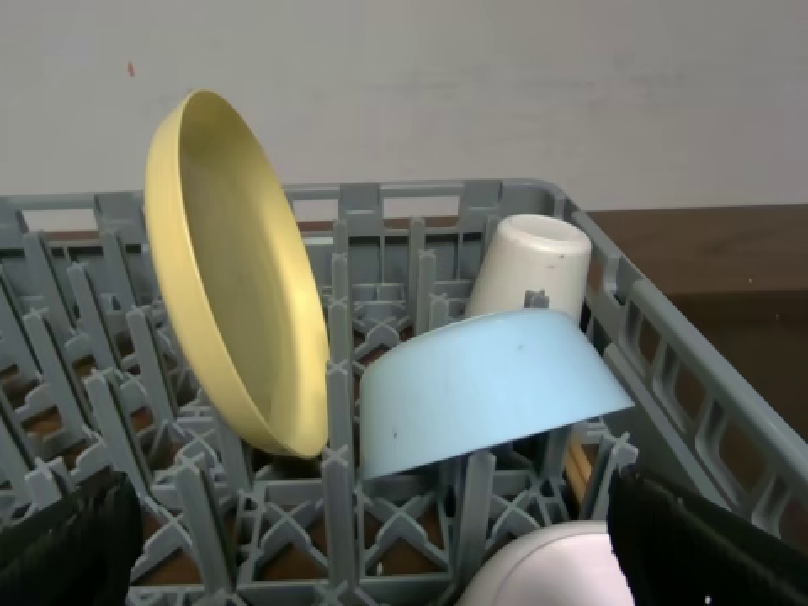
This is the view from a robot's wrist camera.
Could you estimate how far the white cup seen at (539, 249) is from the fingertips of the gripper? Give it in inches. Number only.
9.6
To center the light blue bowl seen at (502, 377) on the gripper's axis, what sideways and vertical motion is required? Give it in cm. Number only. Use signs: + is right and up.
+4.8, -3.5
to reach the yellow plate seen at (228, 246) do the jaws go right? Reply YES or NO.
NO
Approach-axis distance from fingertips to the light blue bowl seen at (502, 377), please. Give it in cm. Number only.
9.0
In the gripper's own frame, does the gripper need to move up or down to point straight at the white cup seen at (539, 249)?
down
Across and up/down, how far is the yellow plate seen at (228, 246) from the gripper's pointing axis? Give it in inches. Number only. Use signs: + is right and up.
-3.0, -1.2
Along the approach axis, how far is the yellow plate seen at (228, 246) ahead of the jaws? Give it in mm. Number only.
207
